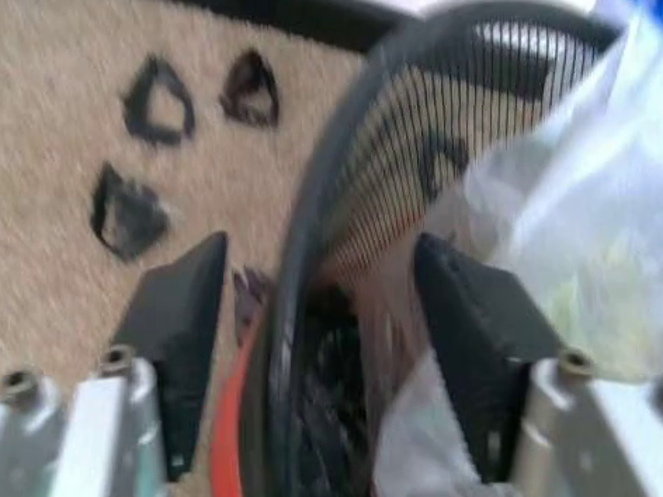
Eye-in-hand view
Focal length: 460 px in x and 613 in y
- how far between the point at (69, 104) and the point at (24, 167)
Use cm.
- 5.5cm.
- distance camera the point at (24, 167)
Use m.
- 0.335m.
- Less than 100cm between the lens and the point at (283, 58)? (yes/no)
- Yes.
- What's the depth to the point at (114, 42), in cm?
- 39.3cm.
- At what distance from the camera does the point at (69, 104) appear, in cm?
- 36.3cm.
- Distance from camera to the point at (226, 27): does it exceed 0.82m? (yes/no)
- No.
